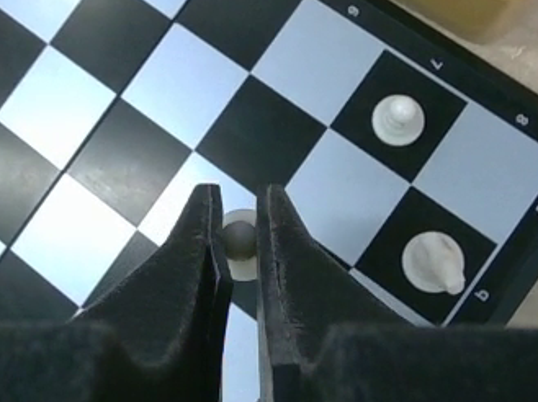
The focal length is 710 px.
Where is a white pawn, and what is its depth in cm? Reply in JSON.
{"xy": [435, 263], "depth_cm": 20.9}
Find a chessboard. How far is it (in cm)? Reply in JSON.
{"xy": [40, 46], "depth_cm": 24.7}
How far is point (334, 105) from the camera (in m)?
0.229
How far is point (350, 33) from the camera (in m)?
0.232
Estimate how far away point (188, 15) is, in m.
0.241
